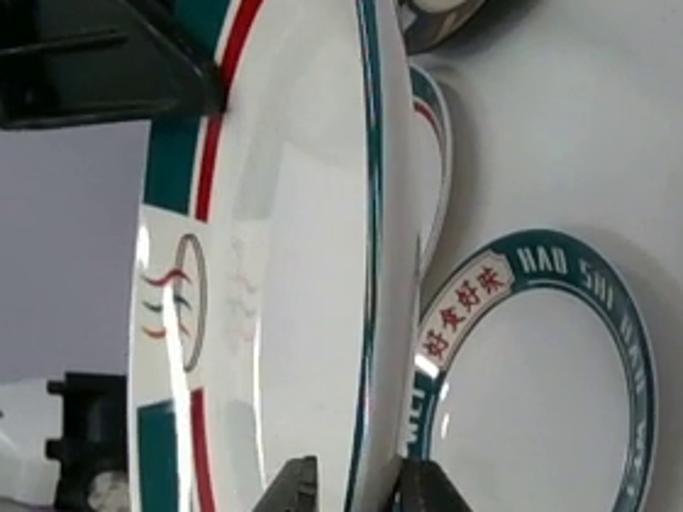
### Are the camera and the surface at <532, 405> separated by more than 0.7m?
No.

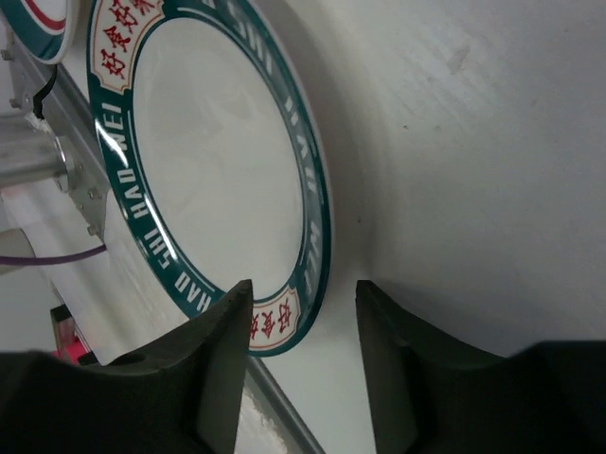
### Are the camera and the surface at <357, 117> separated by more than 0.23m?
No.

